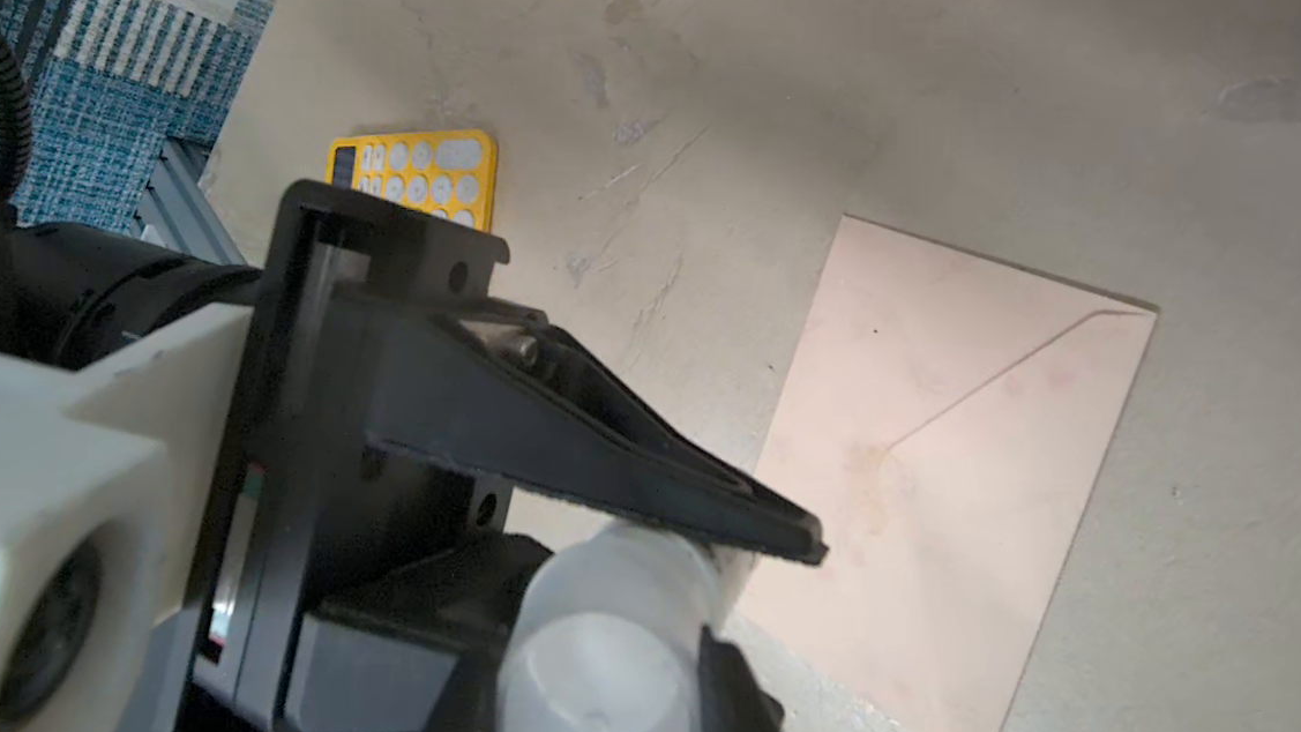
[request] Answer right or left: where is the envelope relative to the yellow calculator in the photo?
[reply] right
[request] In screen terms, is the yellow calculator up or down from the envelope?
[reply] up
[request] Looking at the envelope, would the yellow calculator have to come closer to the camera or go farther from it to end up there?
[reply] closer
